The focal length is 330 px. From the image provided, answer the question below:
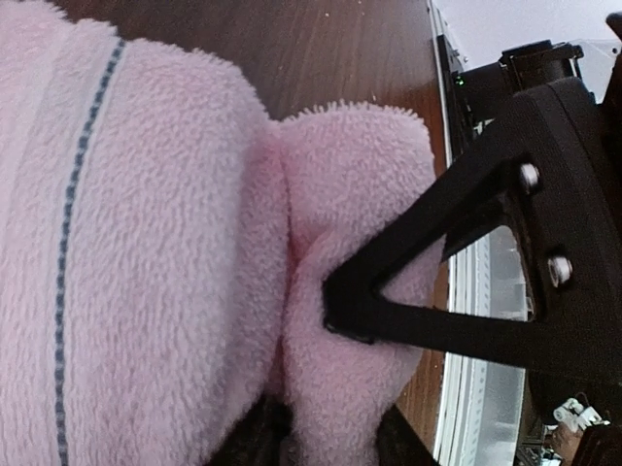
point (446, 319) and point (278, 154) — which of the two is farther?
point (278, 154)

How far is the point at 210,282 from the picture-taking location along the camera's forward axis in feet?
0.24

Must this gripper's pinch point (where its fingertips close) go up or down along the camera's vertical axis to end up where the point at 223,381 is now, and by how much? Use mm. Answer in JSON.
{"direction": "up", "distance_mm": 18}

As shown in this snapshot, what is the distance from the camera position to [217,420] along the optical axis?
0.232 feet

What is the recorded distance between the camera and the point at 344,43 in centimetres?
16.8

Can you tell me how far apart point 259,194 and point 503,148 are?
0.217 ft

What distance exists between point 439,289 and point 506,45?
20.23 inches

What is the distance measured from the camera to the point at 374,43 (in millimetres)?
199

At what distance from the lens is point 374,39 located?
0.20 meters

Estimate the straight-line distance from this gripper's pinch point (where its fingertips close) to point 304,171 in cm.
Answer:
7.5

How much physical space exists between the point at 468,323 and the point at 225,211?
0.203ft

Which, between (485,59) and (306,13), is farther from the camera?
(485,59)

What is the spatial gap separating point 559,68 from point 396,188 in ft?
0.95

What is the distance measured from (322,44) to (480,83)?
0.769 feet

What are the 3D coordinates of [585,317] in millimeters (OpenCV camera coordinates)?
(50, 14, 46)

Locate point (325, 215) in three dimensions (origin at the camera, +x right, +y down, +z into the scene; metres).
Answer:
(0.002, -0.008, 0.094)

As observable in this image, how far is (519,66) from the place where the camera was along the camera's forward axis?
0.25 metres

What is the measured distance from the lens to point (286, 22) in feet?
0.43

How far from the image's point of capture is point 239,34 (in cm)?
11.0

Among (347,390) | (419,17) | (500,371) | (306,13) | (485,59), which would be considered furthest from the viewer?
(485,59)

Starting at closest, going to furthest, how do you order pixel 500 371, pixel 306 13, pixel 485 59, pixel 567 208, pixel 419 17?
pixel 567 208 → pixel 306 13 → pixel 419 17 → pixel 500 371 → pixel 485 59

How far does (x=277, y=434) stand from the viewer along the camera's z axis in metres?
0.09

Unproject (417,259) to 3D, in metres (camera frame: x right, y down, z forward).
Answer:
(0.026, 0.005, 0.085)

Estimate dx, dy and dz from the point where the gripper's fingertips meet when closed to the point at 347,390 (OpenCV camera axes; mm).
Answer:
(7, -12, -9)

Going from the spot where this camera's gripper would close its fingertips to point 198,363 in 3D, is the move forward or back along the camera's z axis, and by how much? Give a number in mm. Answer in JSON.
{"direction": "back", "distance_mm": 26}

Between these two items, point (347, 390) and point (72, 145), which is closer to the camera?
point (72, 145)

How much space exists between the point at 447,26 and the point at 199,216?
22.01 inches
